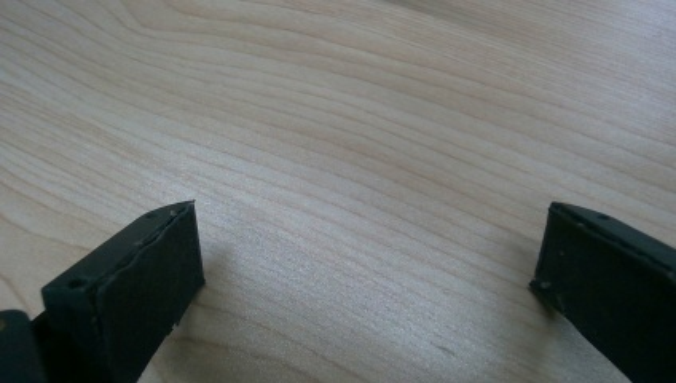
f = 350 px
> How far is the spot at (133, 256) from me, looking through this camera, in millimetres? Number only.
60
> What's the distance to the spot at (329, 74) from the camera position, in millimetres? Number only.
133
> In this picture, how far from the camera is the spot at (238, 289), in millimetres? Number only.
96
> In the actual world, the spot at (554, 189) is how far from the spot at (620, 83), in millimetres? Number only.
60
